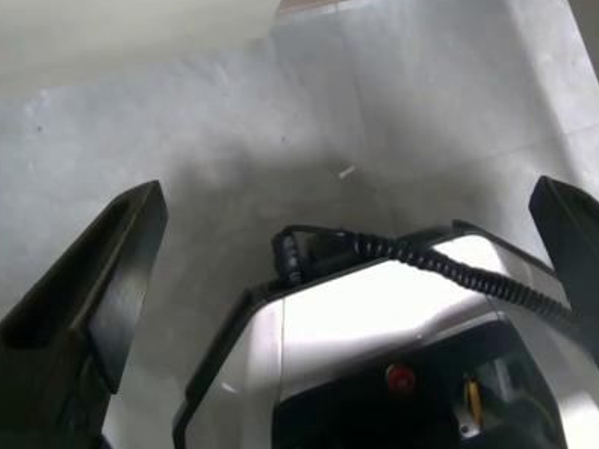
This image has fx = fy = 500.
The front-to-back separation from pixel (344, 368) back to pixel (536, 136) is 27 cm.
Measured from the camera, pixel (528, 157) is 75 cm away.
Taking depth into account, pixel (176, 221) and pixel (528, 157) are 54 cm apart.
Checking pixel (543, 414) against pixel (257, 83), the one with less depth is pixel (543, 414).
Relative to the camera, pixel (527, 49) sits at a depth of 73 cm.
